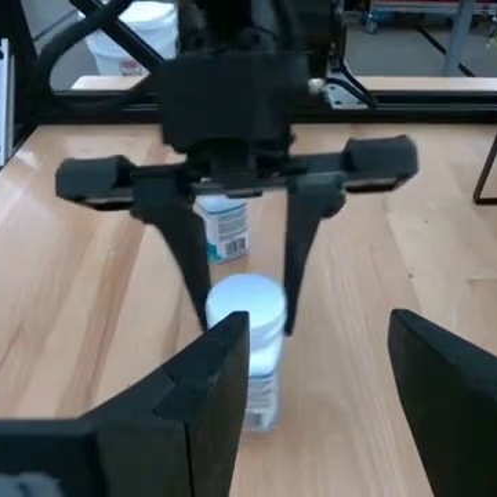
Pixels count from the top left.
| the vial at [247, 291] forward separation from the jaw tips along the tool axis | 11.5 cm |
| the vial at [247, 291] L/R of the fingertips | left |
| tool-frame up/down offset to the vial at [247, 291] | down by 4.6 cm |
